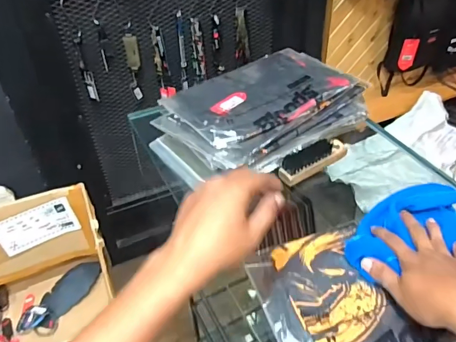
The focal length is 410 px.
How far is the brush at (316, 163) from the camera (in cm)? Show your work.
Opposite edges: (279, 177), (343, 143)
True span across the line of sight ~ 11.5 cm
Span in the image = sqrt((343 - 279)**2 + (177 - 143)**2) = 72 px
Distance = focal length * true span / span in the image = 410 * 11.5 / 72 = 65.5 cm
